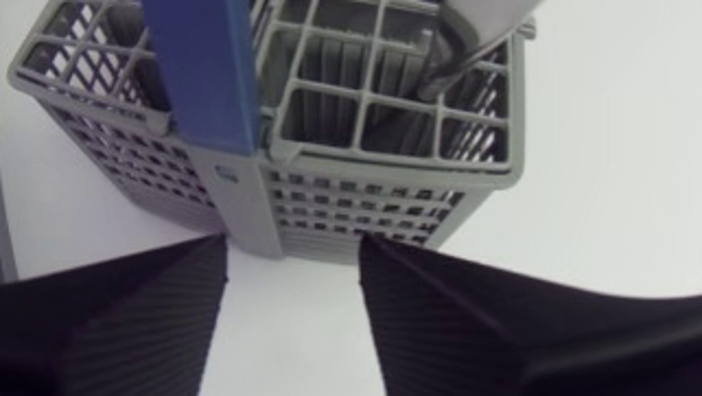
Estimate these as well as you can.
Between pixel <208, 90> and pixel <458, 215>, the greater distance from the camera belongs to pixel <458, 215>.
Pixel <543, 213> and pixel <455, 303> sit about 0.187m from each other.
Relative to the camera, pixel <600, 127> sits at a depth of 0.265m.
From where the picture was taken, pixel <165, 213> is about 0.228m away.
